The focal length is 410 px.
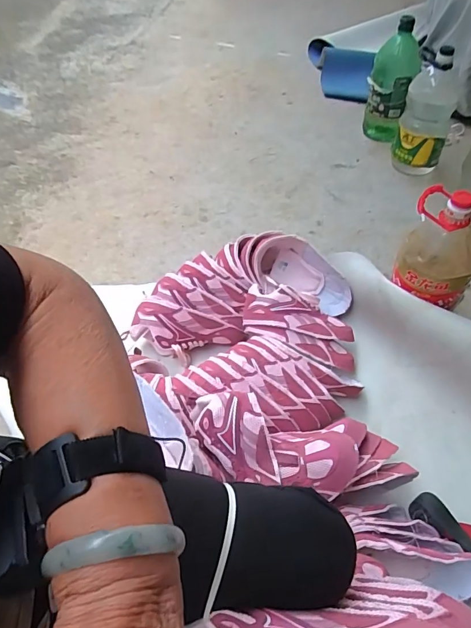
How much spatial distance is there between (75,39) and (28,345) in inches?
98.48

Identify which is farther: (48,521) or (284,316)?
(284,316)

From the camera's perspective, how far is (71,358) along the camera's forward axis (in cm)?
24.1

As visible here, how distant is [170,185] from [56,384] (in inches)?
52.02

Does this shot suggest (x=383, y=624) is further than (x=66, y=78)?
No

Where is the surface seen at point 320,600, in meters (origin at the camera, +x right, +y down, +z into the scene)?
(0.076, 0.258, 0.333)

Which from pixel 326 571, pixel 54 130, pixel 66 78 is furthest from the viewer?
pixel 66 78

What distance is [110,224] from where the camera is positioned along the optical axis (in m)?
1.343

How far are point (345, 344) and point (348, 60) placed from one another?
59.31 inches

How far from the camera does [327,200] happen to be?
1.372 m

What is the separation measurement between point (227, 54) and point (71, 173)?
3.643 ft

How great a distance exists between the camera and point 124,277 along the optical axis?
3.879 ft

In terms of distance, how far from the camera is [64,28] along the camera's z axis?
2.306 meters

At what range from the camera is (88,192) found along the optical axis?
1.417 meters

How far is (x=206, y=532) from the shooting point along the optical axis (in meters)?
0.340

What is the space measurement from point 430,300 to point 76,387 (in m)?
0.806

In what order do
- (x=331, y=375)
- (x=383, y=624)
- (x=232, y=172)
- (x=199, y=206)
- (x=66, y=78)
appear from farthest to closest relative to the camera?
(x=66, y=78) → (x=232, y=172) → (x=199, y=206) → (x=331, y=375) → (x=383, y=624)

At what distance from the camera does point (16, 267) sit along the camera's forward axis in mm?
250

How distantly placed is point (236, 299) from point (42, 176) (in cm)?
95.0

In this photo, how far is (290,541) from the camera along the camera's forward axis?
351 millimetres

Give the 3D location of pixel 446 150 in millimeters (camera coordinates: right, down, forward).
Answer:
(759, -573, 1514)

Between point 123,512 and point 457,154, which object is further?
point 457,154

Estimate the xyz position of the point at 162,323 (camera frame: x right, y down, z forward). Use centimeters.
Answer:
(-15.3, 2.7, 91.3)
